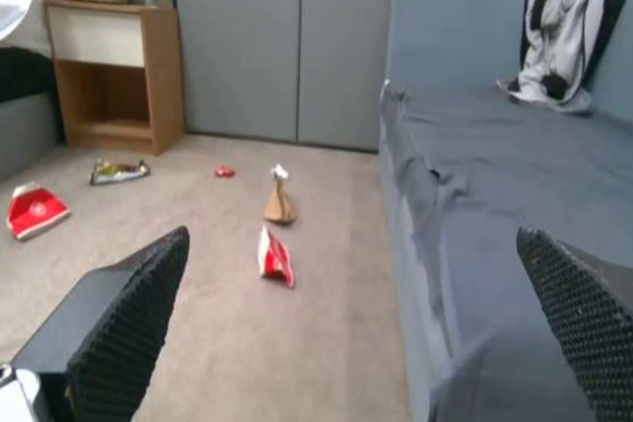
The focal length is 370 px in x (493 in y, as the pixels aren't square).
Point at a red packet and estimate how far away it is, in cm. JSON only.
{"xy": [274, 260], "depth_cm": 88.6}
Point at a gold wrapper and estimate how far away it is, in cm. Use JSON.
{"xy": [106, 174], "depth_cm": 129.5}
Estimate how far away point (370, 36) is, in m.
1.619
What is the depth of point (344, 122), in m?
1.757
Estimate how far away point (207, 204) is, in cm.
120.6
